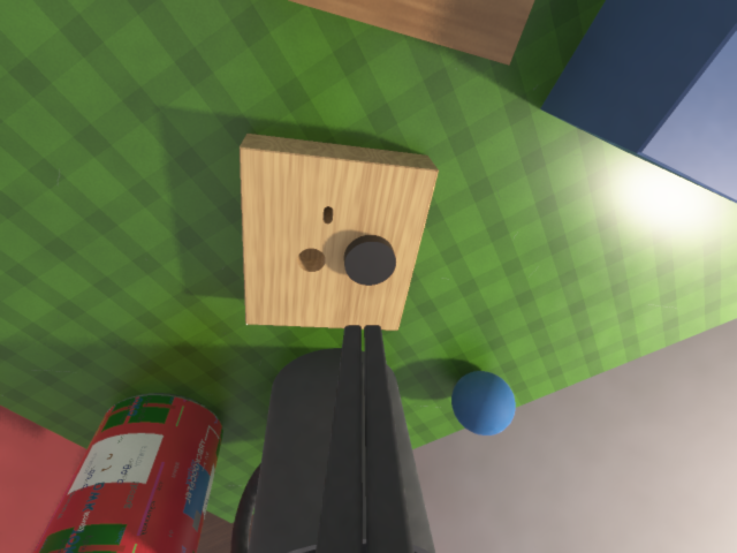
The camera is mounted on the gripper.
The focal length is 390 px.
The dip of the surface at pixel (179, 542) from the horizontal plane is 90 deg.
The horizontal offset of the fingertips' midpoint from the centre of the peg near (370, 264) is 1.7 cm.
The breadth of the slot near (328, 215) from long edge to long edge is 0.4 cm.
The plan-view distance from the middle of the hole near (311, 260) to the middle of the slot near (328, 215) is 2.4 cm.
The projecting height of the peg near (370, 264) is 0.6 cm.
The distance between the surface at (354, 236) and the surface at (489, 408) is 13.9 cm.
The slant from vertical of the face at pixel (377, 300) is 90 deg.
